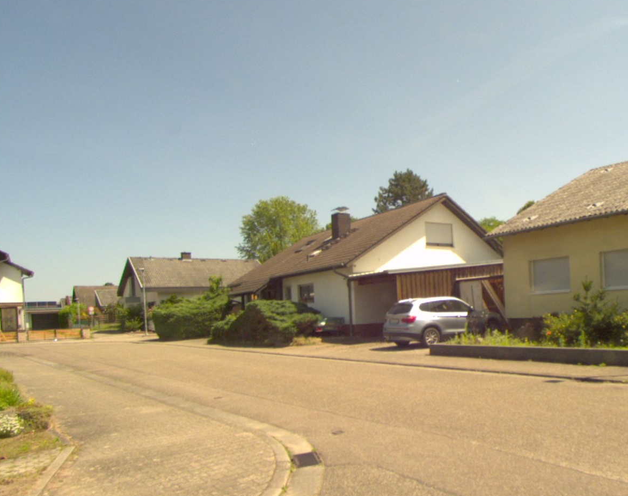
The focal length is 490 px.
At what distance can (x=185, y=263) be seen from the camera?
171ft

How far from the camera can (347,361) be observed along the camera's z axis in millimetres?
14769

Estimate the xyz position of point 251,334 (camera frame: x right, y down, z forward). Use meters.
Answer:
(-2.57, 3.95, 22.75)

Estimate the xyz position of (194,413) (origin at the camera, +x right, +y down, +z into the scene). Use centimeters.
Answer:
(-200, 293, 884)

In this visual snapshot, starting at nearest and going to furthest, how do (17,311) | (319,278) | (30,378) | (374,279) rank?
(30,378) → (374,279) → (319,278) → (17,311)

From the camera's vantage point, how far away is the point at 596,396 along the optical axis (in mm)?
6977

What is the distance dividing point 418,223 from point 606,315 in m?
12.8

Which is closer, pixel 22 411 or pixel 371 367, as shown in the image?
pixel 22 411

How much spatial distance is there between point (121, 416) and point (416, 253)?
17.5m

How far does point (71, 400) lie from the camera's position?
36.0ft

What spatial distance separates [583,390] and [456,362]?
472 centimetres

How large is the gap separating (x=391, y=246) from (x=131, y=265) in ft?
118

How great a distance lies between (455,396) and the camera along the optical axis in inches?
309

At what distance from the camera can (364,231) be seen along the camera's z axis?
27.0 meters

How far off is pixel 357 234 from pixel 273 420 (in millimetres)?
20177

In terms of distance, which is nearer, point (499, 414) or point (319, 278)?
point (499, 414)

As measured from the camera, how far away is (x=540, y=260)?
1611 cm

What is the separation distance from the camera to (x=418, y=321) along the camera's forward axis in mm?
15422

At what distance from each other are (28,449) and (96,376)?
927 centimetres

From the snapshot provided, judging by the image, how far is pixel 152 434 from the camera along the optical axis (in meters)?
7.25

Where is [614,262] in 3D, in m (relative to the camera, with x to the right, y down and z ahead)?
(9.42, 0.35, 13.80)

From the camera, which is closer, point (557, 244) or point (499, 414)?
point (499, 414)

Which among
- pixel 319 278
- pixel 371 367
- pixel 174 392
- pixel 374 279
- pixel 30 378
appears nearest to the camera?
pixel 174 392
